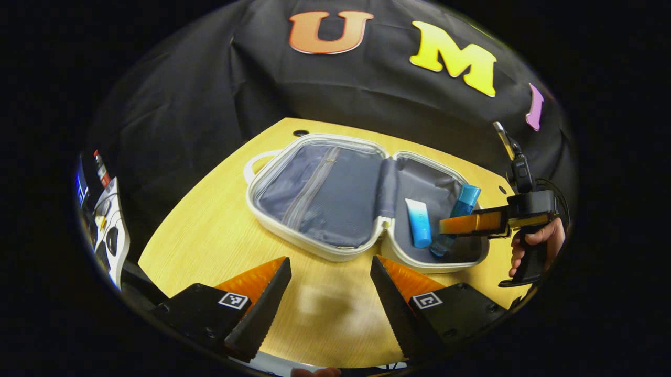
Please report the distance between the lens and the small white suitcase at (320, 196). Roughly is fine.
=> 10 inches.
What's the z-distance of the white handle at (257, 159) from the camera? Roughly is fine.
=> 12 inches.
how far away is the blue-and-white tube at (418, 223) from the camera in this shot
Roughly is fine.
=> 11 inches.
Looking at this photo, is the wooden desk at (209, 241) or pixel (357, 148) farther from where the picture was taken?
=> Pixel (357, 148).
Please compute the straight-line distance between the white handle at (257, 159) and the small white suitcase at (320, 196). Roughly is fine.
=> 6 inches.
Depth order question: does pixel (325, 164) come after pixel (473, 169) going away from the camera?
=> No.
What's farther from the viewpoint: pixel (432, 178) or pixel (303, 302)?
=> Pixel (432, 178).
